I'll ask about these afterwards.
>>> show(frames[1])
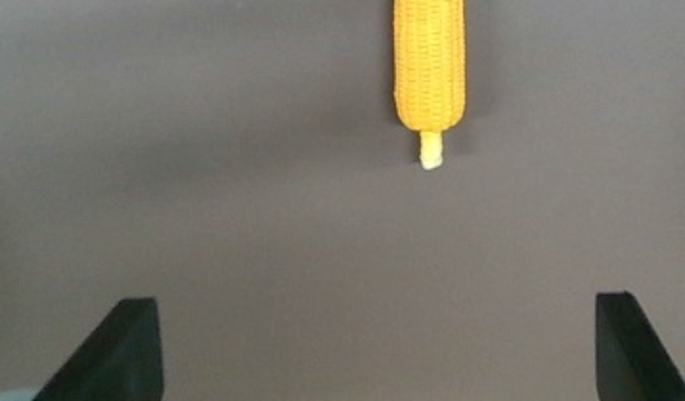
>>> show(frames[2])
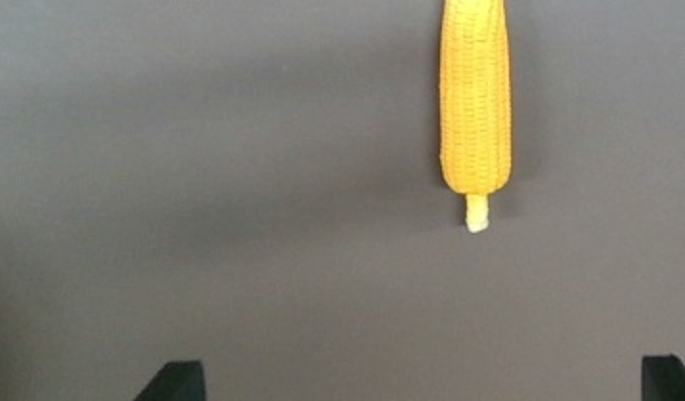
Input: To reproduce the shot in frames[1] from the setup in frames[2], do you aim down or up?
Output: Down.
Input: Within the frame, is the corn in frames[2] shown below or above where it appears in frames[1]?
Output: Below.
